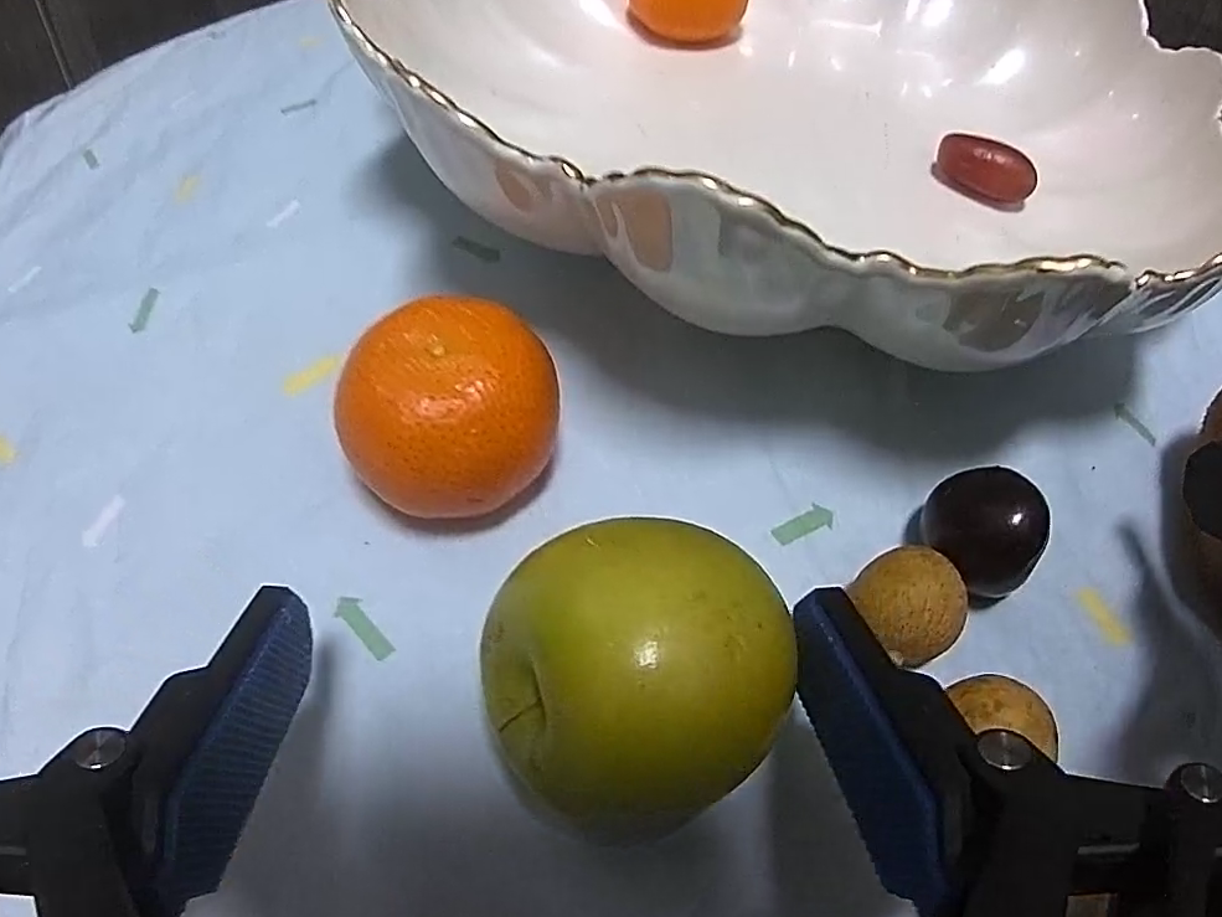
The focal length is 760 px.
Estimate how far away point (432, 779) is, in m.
0.118
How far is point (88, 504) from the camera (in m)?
0.155
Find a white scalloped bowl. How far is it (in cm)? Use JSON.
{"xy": [1104, 49], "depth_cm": 20.6}
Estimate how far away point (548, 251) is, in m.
0.204
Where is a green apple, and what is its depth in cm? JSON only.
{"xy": [639, 674], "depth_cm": 9.0}
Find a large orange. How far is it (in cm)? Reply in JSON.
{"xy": [448, 442], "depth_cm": 13.3}
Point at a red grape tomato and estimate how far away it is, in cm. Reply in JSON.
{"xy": [986, 166], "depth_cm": 19.5}
